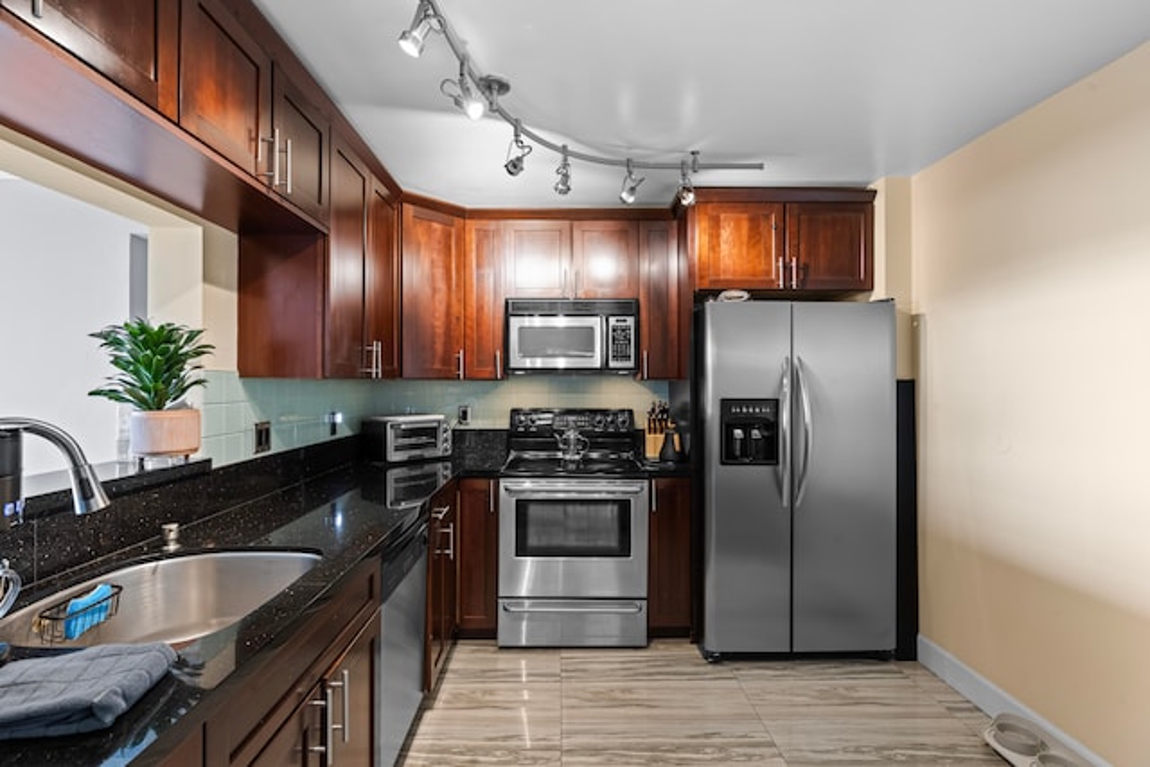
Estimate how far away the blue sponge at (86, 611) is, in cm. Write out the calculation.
Endpoints: (64, 625), (114, 591)
Actual span: about 12.5 cm
Span in pixels = sqrt((114 - 64)^2 + (625 - 591)^2) = 60 px
Focal length: about 600 px
Distance from the camera = focal length * actual span / span in pixels = 600 * 12.5 / 60 = 125.0 cm
